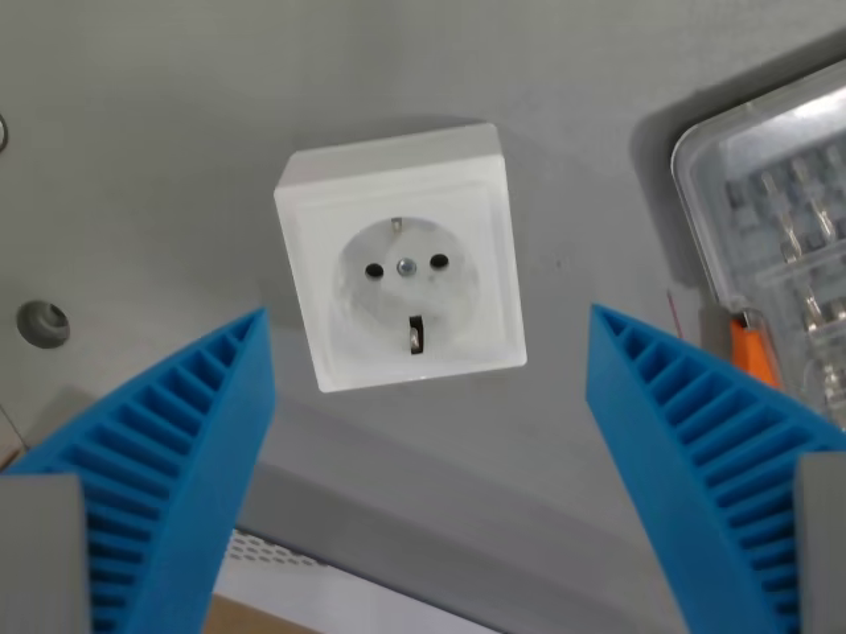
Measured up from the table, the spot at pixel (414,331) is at 42 millimetres.
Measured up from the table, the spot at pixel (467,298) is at 45 millimetres.
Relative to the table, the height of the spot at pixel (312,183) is 42 millimetres.
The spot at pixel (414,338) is 45 millimetres above the table.
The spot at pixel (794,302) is 18 millimetres above the table.
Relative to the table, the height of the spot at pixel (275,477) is 0 millimetres.
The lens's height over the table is 252 millimetres.
